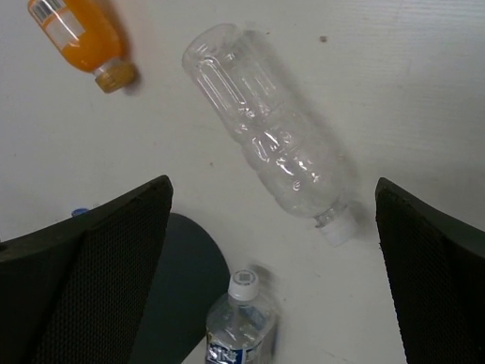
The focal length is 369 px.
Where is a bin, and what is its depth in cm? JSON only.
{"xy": [187, 284], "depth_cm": 40.2}
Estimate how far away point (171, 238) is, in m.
0.42
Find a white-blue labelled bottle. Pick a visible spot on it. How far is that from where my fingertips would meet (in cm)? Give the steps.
Where the fingertips would meet: at (272, 185), depth ≈ 14.9 cm
White-blue labelled bottle: at (239, 325), depth ≈ 38.2 cm
Ahead = object depth − fingertip depth = 38.2 − 14.9 = 23.3 cm
Right of the fingertips ≈ -4.4 cm
Down from the fingertips ≈ 17.2 cm
Distance = √(ahead² + right² + down²) = √(23.3² + (-4.4)² + 17.2²) = 29.3 cm
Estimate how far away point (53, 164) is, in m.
0.58
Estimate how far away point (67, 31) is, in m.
0.38
